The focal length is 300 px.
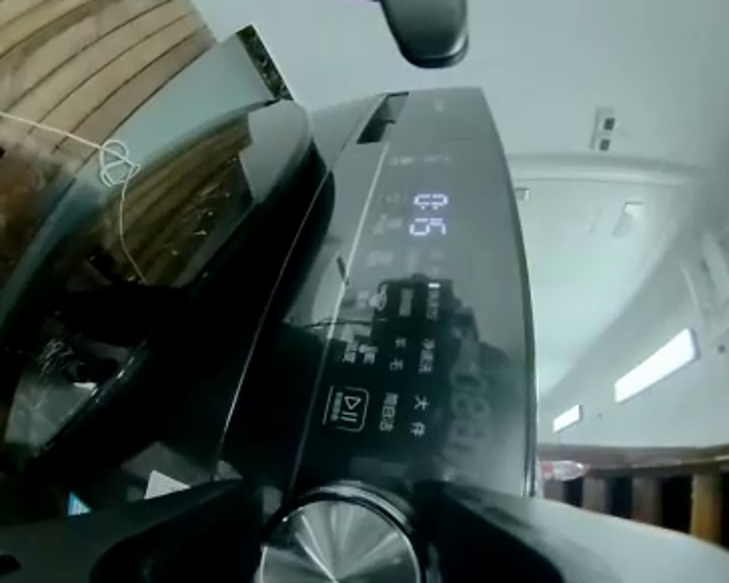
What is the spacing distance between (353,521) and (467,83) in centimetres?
151.7

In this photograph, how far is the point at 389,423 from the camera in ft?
0.36

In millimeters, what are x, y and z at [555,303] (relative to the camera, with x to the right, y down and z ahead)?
(1565, 57, 2276)

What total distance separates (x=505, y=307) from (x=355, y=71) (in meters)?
1.44

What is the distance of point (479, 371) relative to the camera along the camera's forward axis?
11.8 centimetres

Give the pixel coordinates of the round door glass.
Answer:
(83,337)

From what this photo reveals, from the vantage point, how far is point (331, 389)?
12.4cm

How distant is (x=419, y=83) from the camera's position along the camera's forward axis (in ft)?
3.95

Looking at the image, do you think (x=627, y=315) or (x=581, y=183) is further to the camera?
(x=627, y=315)

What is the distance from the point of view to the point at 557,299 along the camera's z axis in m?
2.24

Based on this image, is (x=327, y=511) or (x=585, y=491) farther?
(x=585, y=491)

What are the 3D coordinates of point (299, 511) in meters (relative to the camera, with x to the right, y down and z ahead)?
(-0.022, 0.077, 0.087)

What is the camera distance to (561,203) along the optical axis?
60.53 inches

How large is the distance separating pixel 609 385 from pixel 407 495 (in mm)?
3908

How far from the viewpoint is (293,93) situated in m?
1.30

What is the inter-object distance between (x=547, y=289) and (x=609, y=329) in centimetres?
94.6

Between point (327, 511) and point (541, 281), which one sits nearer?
point (327, 511)

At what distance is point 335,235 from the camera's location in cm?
18.5
